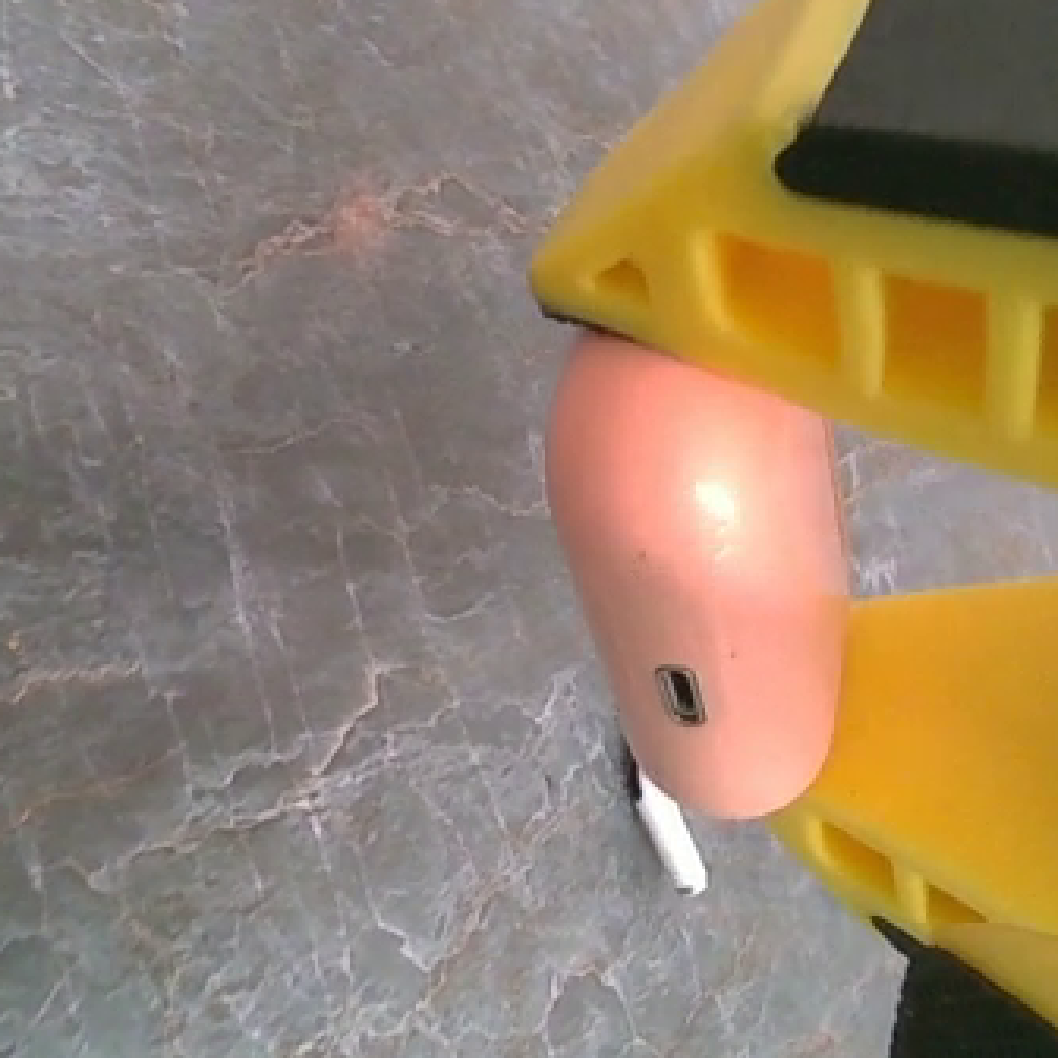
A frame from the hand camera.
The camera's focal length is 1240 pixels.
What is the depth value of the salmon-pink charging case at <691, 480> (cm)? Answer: approx. 9.9 centimeters
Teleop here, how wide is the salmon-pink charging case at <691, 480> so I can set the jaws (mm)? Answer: approx. 24 millimeters
